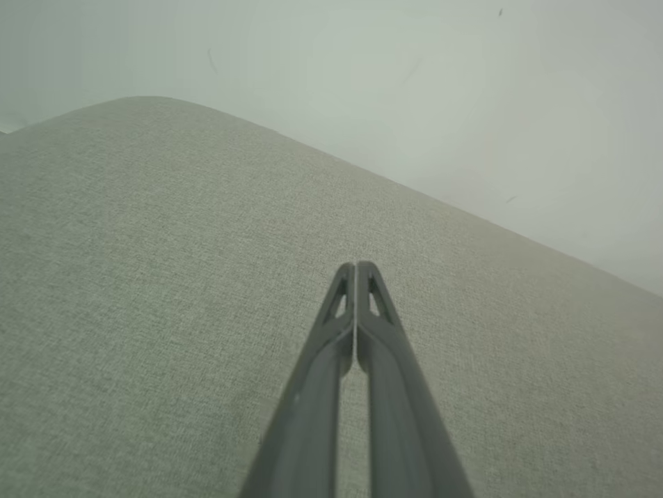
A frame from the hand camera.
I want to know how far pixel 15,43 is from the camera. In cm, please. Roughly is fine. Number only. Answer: 62
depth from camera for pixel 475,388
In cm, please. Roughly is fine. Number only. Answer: 22
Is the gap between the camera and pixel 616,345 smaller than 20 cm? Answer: No
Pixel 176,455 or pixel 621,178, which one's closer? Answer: pixel 176,455
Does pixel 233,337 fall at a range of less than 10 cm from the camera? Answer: No
